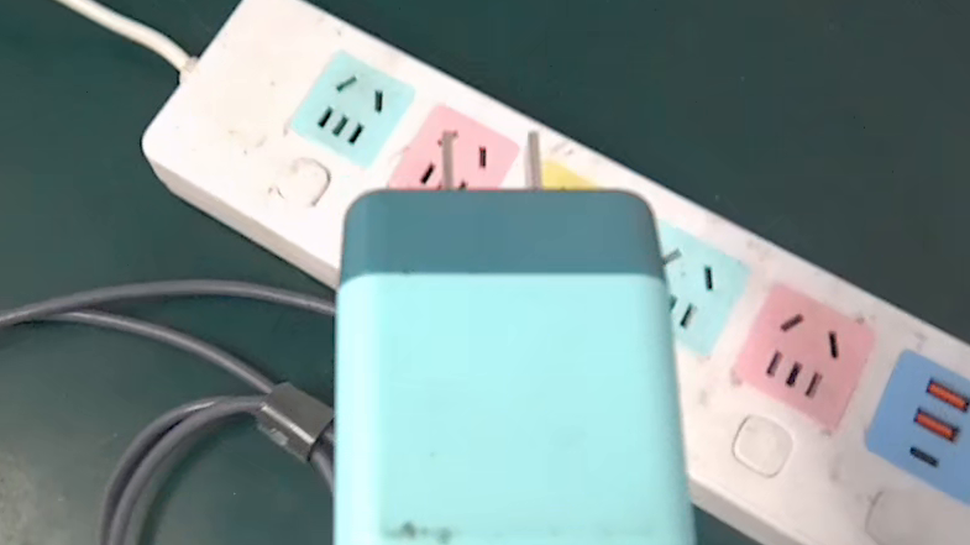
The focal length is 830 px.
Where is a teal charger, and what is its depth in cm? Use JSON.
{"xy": [508, 433], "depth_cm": 9.2}
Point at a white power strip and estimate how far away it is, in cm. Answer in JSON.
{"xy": [863, 433], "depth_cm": 25.8}
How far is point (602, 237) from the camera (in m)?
0.10
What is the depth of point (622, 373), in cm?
9.4
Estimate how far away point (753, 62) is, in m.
0.34
